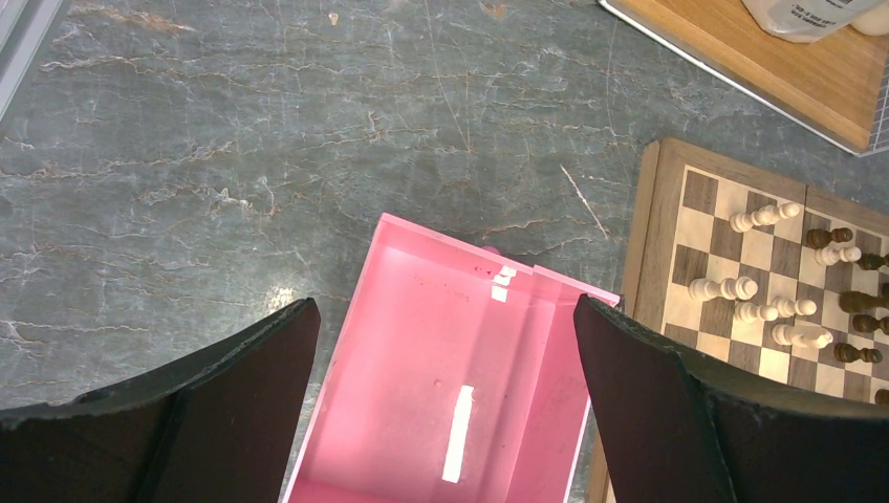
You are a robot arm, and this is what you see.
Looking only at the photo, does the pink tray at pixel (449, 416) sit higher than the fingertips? Nope.
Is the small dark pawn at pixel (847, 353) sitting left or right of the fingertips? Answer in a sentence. The small dark pawn at pixel (847, 353) is positioned to the gripper's right.
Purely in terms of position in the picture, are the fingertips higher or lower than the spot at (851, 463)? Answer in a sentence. In the picture, the fingertips appear higher than the spot at (851, 463).
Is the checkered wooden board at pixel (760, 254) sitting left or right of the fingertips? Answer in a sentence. The checkered wooden board at pixel (760, 254) is positioned to the gripper's right.
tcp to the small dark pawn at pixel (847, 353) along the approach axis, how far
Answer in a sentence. The small dark pawn at pixel (847, 353) lies ahead of the gripper tips, along the gripper axis, by 8.8 centimeters.
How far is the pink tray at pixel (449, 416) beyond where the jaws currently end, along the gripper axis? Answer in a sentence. The along-axis distance from the fingertips to the pink tray at pixel (449, 416) works out to 2.9 centimeters.
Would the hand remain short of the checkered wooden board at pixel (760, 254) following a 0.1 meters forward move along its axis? Yep.
